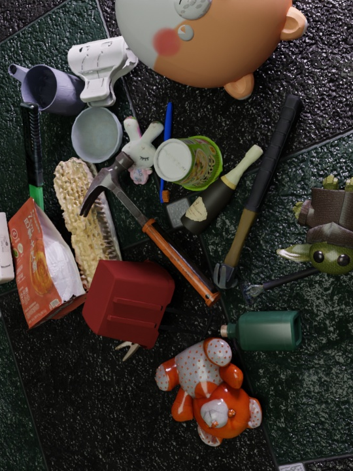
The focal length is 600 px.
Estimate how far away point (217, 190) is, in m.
1.008
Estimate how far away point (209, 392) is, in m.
0.995
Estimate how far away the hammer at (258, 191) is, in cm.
98.2
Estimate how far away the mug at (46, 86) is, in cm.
114.8
